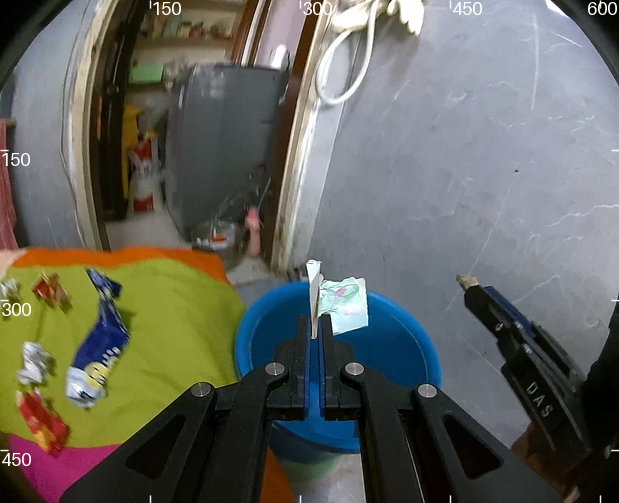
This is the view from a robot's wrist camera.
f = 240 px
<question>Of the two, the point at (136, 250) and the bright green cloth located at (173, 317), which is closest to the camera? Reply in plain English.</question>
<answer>That's the bright green cloth located at (173, 317).</answer>
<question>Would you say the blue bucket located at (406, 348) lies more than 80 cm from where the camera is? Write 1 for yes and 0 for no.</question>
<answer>0</answer>
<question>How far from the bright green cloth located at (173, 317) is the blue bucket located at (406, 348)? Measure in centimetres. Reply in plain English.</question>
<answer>I get 31.7 cm.</answer>
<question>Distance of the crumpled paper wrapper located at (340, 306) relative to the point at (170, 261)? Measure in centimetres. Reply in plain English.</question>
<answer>22.9 cm or so.</answer>
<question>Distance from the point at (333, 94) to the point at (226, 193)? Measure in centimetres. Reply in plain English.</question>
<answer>Best guess: 65.5 cm.</answer>
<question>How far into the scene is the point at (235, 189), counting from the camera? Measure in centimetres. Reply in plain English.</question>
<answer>The camera is 105.1 cm from the point at (235, 189).</answer>
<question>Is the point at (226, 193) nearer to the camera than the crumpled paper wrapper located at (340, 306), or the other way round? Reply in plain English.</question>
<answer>The crumpled paper wrapper located at (340, 306) is closer.</answer>
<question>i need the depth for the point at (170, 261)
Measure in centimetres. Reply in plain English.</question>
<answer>That's 26.1 cm.</answer>
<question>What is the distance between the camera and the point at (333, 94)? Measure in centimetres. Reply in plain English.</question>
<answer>Around 65.7 cm.</answer>
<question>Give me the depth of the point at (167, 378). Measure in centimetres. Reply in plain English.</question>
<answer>I'd estimate 14.1 cm.</answer>
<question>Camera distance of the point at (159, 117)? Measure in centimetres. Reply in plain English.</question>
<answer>Close to 105.6 cm.</answer>
